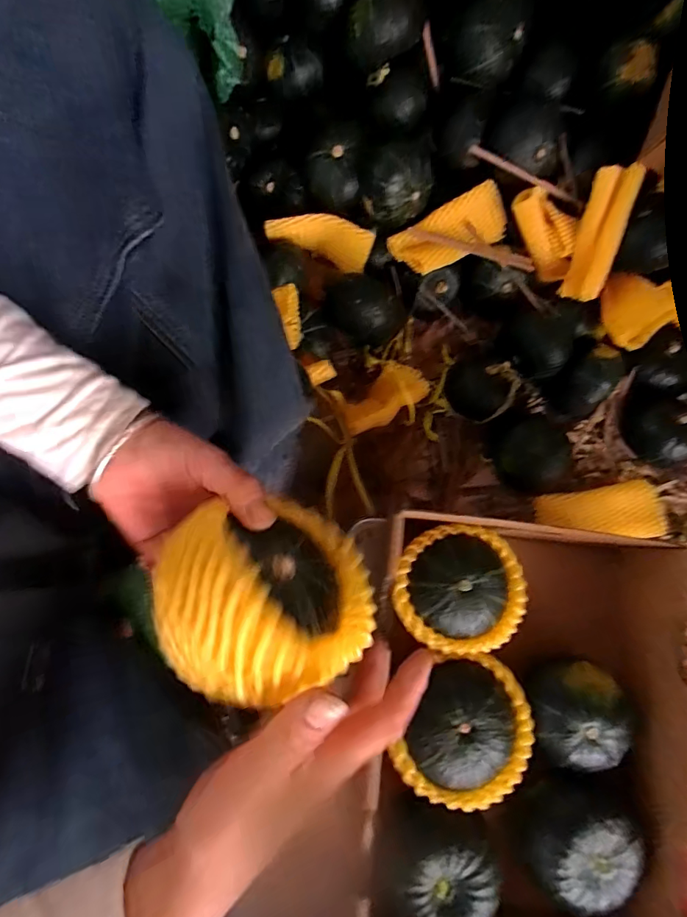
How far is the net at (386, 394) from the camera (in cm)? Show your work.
Opposite edges: (351, 436), (419, 370)
Real span ≈ 11.4 cm
Span in pixels = √((419 - 351)² + (436 - 370)²) = 95 px
Focal length ≈ 460 px
Distance = focal length × real span / span in pixels = 460 × 11.4 / 95 = 55.2 cm
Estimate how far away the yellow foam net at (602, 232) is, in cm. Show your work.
Opposite edges: (634, 163), (584, 302)
Real span ≈ 17.1 cm
Span in pixels = √((634 - 584)² + (302 - 163)²) = 148 px
Distance = focal length × real span / span in pixels = 460 × 17.1 / 148 = 53.1 cm
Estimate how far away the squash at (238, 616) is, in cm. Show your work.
Opposite edges: (153, 603), (375, 603)
Real span ≈ 12.9 cm
Span in pixels = 375 - 153 = 222 px
Distance = focal length × real span / span in pixels = 460 × 12.9 / 222 = 26.7 cm
